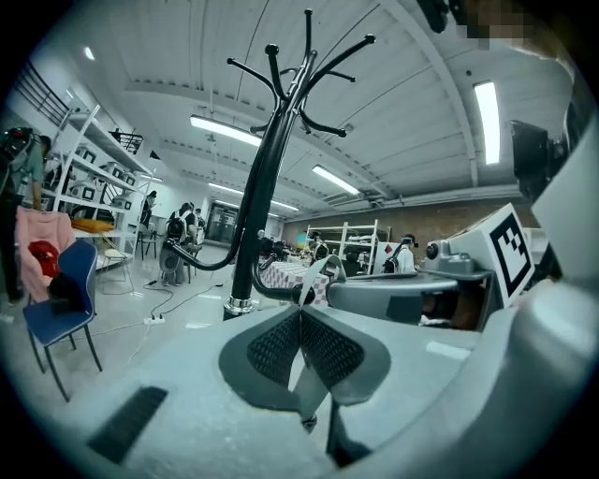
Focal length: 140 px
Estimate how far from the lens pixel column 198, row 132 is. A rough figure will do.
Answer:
216 cm
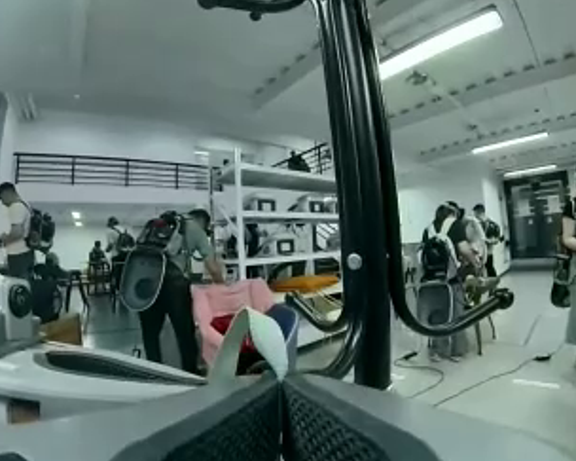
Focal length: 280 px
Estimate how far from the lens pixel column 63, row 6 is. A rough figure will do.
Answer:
144 cm
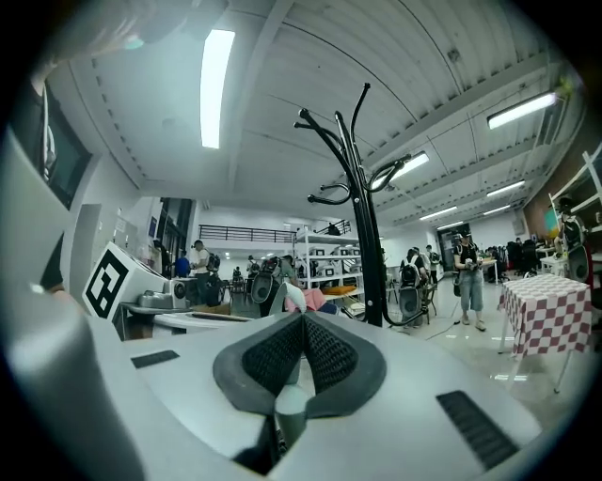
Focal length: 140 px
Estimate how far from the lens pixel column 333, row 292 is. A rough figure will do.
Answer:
283 cm
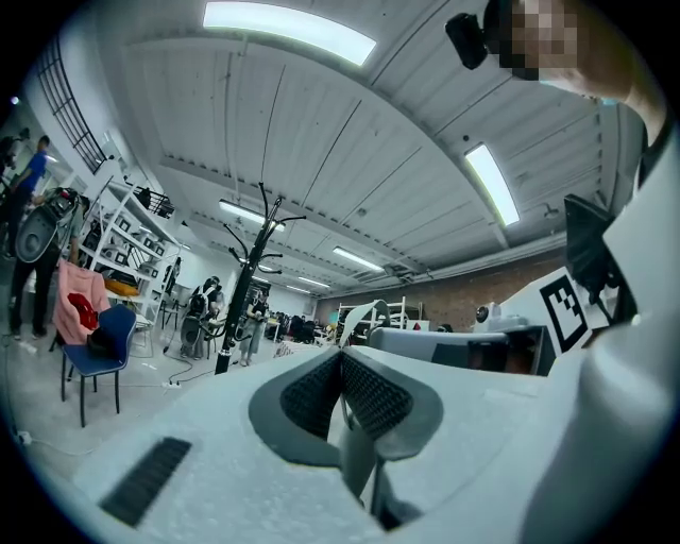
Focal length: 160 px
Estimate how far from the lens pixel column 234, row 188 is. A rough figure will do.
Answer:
210 cm
